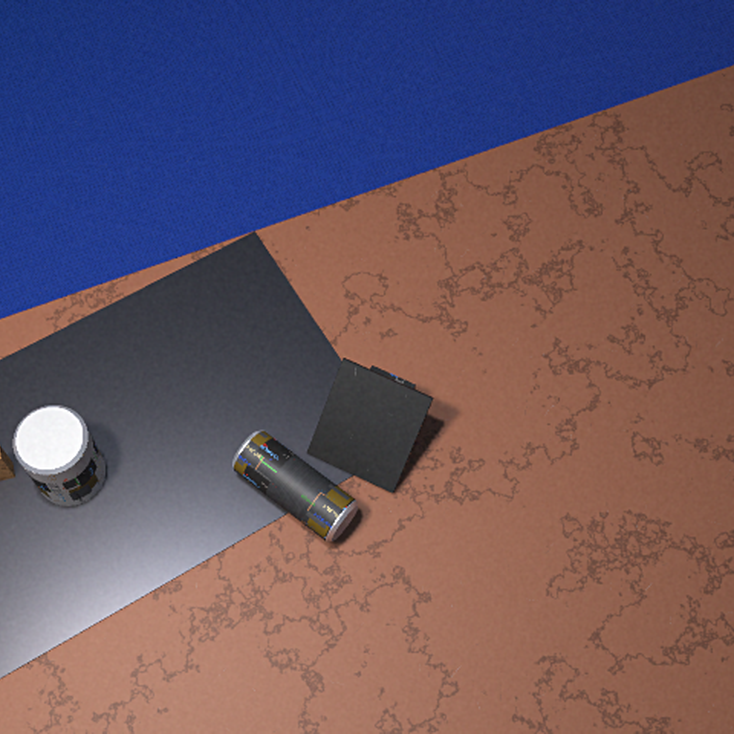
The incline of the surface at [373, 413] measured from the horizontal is 41 degrees.
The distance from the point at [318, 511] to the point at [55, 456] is 0.269 m.
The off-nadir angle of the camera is 25 degrees.
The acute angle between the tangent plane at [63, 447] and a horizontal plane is 0 degrees.
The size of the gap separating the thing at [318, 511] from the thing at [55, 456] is 0.138 m.
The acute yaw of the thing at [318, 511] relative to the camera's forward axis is 58 degrees.
